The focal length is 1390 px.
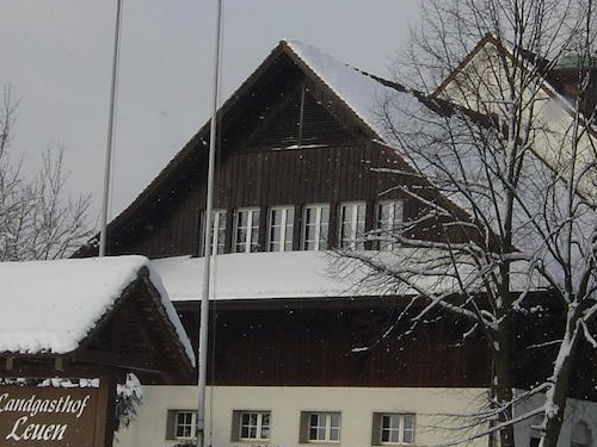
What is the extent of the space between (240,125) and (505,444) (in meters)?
11.6

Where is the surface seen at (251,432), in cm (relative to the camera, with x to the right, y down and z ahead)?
(-114, 507, 3387)

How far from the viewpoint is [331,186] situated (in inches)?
1329

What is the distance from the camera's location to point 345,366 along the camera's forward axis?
106ft

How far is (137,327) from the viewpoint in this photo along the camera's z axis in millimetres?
14263

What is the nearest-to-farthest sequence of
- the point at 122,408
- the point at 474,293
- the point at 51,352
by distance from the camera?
the point at 51,352 < the point at 474,293 < the point at 122,408

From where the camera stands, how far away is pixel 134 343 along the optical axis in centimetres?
1457

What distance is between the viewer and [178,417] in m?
35.2

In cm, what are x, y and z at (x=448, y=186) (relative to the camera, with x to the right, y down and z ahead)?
(309, -76, 2863)

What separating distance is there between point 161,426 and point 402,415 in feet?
22.7

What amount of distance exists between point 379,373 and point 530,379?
11.2ft

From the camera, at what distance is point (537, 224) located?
27.7 metres

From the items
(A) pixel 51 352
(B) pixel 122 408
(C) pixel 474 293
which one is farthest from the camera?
(B) pixel 122 408

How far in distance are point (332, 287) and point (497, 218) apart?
4.37 metres

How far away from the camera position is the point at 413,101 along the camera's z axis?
36120 mm

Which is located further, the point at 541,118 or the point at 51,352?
the point at 541,118

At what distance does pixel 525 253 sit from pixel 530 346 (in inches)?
87.9

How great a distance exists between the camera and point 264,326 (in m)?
33.8

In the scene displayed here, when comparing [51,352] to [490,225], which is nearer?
[51,352]

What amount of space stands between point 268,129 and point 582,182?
8.02 meters

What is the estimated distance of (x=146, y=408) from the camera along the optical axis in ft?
116

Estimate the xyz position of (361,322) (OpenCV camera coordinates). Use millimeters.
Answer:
(1447, 2285, 32121)

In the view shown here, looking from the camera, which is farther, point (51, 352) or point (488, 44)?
point (488, 44)
